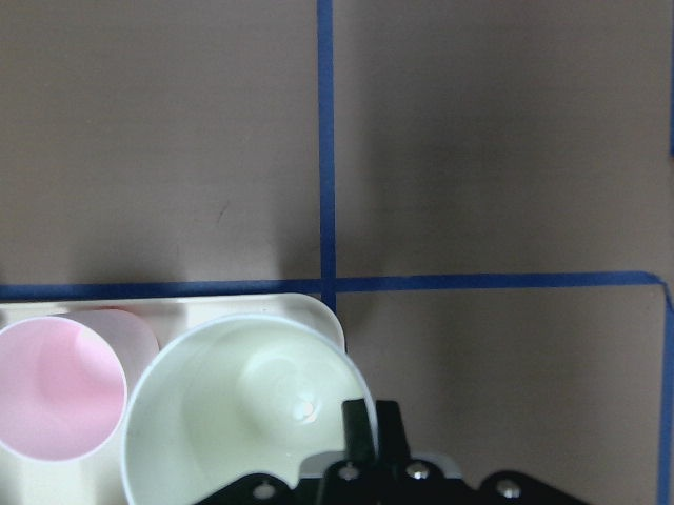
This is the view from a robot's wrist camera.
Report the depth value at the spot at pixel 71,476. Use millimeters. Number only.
330

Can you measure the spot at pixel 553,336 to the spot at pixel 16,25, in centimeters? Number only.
41.1

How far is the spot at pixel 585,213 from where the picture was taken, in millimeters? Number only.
335

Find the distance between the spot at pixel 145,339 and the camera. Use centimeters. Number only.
30.4

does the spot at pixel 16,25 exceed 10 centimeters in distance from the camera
yep

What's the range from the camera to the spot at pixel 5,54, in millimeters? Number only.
312

